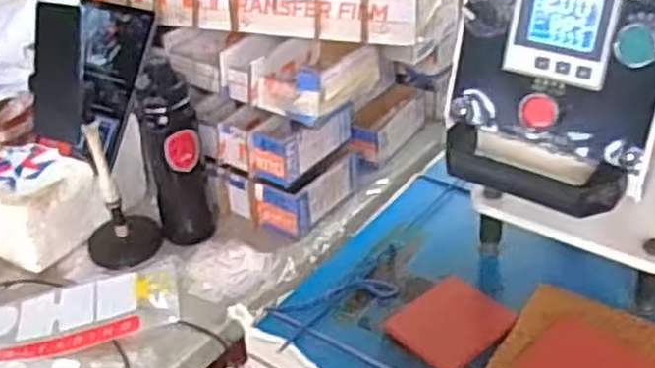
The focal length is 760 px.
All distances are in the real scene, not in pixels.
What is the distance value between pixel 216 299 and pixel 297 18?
1.418ft

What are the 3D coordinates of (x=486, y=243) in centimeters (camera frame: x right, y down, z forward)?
(16.0, 6.0, 77.3)

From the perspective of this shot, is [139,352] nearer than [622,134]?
No

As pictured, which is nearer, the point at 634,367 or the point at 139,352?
the point at 634,367

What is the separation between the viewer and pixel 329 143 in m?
1.150

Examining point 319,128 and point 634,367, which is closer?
point 634,367

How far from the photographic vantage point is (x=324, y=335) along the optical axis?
0.699 meters

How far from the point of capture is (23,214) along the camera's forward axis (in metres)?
1.065

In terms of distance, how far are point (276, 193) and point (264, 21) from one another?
272 mm

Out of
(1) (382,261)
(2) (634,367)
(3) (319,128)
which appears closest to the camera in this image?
(2) (634,367)

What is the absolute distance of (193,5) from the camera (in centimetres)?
118.2

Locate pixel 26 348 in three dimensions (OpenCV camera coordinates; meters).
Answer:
(-0.398, 0.218, 0.994)

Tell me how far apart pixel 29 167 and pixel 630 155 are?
35.43 inches

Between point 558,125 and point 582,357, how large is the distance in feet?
0.684

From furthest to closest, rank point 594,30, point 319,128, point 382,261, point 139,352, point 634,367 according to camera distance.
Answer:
1. point 319,128
2. point 139,352
3. point 382,261
4. point 634,367
5. point 594,30

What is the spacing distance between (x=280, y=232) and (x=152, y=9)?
0.415 metres

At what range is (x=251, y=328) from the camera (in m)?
0.712

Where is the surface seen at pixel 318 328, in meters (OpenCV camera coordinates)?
(-0.008, 0.134, 0.706)

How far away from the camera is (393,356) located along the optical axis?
674mm

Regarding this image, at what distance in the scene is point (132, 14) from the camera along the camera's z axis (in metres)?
1.173

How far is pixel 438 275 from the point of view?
767 millimetres

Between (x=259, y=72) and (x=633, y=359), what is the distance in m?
0.670

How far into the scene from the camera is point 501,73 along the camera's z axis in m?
0.583
